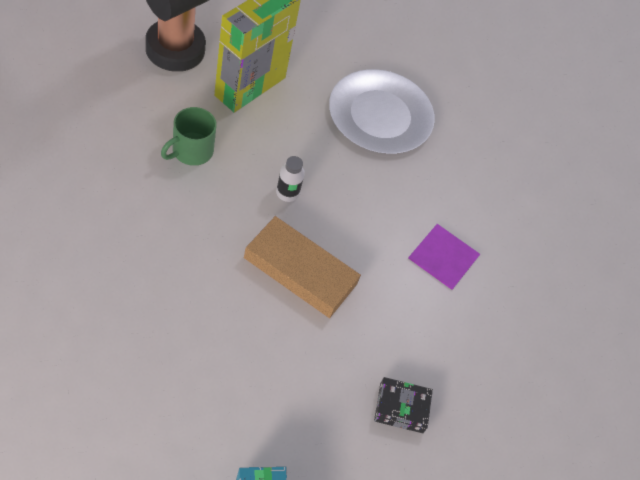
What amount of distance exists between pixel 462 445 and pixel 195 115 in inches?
29.67

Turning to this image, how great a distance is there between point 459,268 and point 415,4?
2.218 ft

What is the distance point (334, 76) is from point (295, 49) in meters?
0.102

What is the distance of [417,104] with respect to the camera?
71.40 inches

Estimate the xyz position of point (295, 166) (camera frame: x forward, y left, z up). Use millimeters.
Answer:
(1580, 43, 130)

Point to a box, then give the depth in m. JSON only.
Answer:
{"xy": [403, 405], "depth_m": 1.443}

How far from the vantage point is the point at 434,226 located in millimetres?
1668

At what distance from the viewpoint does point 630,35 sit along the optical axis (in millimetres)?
2046

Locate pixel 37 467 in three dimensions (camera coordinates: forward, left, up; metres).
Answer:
(1.325, 0.419, -0.337)

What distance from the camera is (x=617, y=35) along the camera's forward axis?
6.690ft

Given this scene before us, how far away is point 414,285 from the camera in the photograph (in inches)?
62.96

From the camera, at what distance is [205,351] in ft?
4.811

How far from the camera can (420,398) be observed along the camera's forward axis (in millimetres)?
1455

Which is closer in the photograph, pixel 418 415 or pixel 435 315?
pixel 418 415

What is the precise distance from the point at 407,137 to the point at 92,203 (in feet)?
2.031

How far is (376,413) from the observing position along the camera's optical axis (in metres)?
1.443

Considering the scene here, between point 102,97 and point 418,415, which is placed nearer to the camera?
point 418,415

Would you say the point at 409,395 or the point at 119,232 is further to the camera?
the point at 119,232
